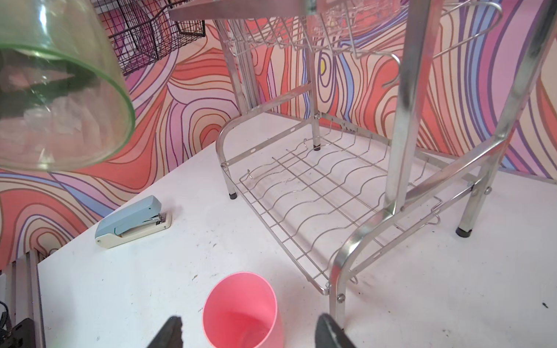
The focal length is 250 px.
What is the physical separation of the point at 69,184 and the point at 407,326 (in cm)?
71.0

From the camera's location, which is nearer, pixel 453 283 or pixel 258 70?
pixel 453 283

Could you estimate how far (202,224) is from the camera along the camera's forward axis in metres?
0.481

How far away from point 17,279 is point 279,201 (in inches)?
22.81

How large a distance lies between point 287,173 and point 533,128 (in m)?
0.400

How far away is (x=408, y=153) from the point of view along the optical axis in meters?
0.204

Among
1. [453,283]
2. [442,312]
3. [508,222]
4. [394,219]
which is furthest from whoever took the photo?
[508,222]

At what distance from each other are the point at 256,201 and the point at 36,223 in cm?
52.3

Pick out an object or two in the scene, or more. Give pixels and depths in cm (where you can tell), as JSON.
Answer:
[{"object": "silver dish rack", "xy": [406, 82], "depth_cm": 17.5}, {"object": "blue stapler", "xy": [132, 227], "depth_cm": 46.7}, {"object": "translucent green cup", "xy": [20, 82]}]

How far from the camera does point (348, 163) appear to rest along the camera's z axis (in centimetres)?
55.2

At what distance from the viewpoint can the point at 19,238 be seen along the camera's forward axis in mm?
484

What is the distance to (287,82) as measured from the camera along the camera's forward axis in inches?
29.41

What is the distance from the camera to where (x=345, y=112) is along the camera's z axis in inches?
26.23

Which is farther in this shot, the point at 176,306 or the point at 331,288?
the point at 176,306

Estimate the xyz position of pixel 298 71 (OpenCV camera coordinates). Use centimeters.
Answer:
(4.9, -25.9, 70.1)

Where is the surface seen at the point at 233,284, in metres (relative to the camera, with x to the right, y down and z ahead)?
(-0.053, 0.120, 0.275)

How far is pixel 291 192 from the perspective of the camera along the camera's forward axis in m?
0.511

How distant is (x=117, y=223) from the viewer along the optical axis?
1.481 ft
